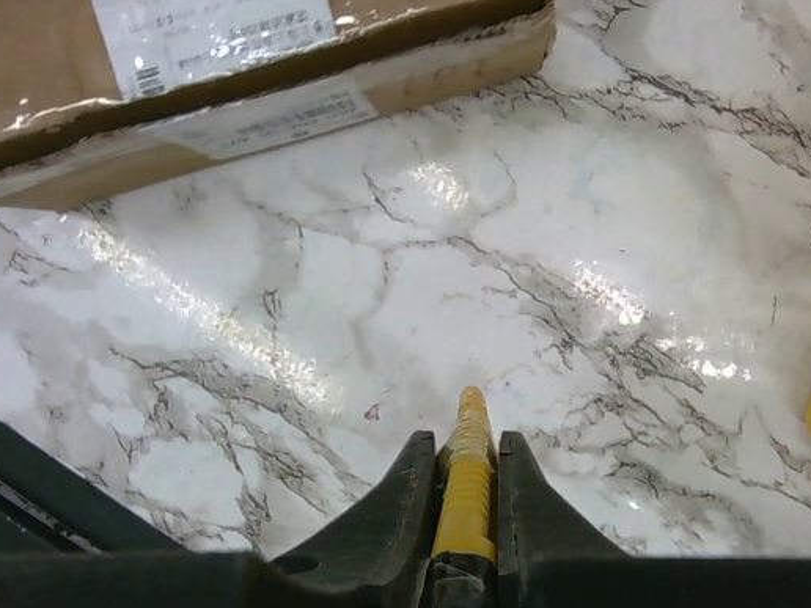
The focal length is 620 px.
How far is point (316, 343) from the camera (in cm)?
28.7
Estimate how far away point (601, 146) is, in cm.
27.7
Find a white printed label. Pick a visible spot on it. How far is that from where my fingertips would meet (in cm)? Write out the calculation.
Where the fingertips would meet: pixel (472, 446), depth: about 14.9 cm
White printed label: pixel (173, 35), depth: about 20.4 cm
Ahead = object depth - fingertip depth = 20.4 - 14.9 = 5.5 cm
Right of the fingertips: about -10.2 cm
Down from the fingertips: about -13.0 cm
Total distance = sqrt(ahead^2 + right^2 + down^2) = sqrt(5.5^2 + (-10.2)^2 + (-13.0)^2) = 17.4 cm
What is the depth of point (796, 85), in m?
0.274
